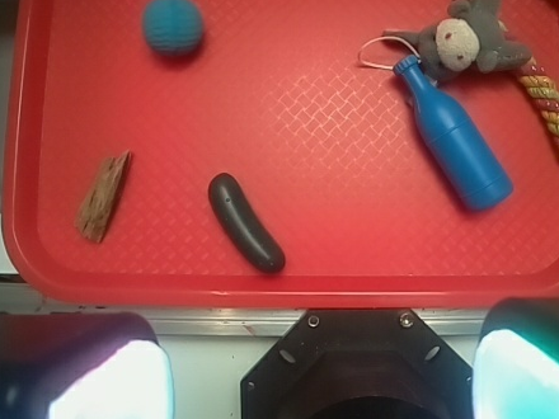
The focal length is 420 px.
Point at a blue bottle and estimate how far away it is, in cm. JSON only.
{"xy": [449, 132], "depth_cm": 25.8}
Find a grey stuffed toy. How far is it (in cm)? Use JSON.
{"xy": [465, 38], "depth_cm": 25.6}
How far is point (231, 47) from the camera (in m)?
0.290
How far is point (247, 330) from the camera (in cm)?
27.5
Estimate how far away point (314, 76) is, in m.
0.288
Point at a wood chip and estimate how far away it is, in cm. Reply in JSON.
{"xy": [102, 199], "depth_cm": 27.4}
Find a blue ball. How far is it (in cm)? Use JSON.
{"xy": [172, 18], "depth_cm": 26.7}
